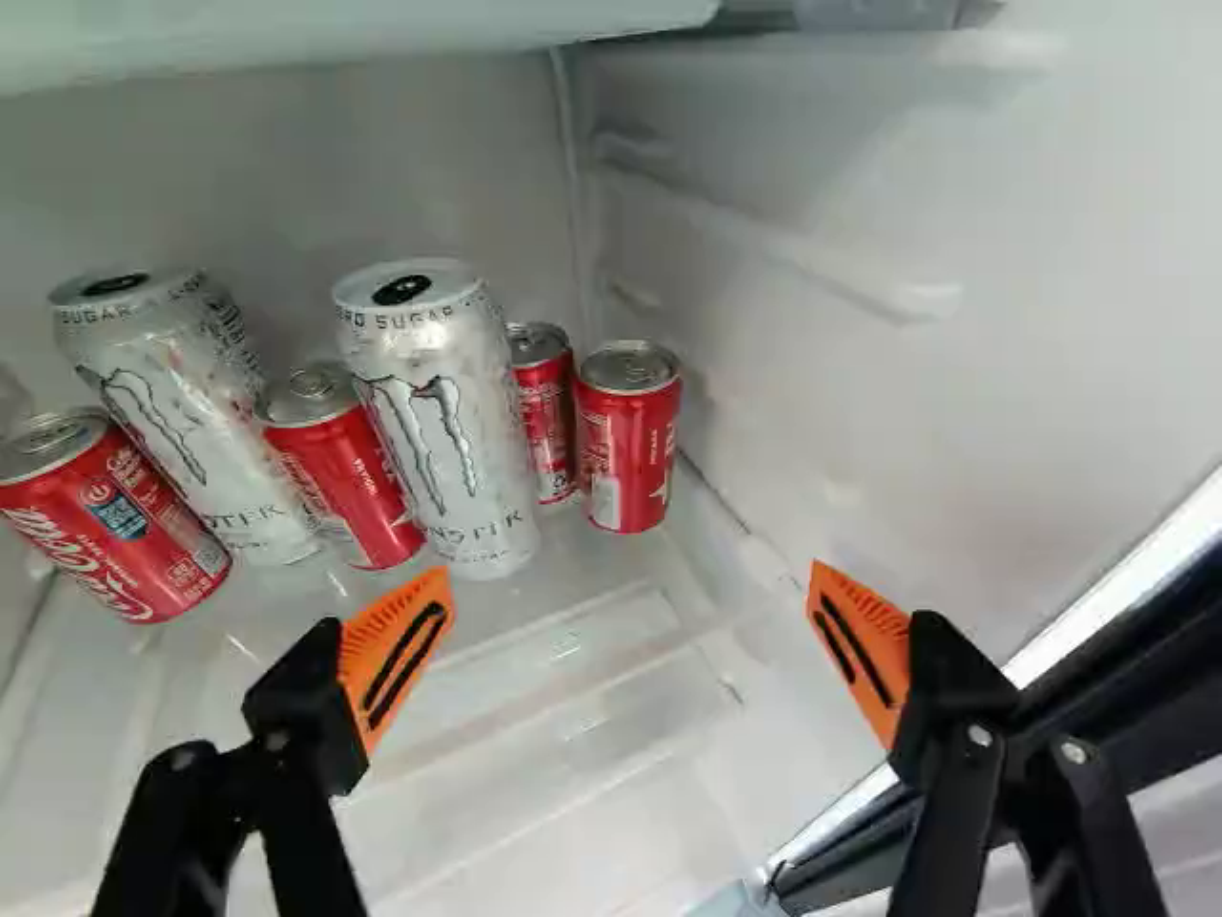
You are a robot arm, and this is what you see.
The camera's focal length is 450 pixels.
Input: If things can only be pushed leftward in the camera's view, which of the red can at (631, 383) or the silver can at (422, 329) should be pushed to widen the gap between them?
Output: The silver can.
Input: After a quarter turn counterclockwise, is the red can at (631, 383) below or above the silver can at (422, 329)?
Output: Above.
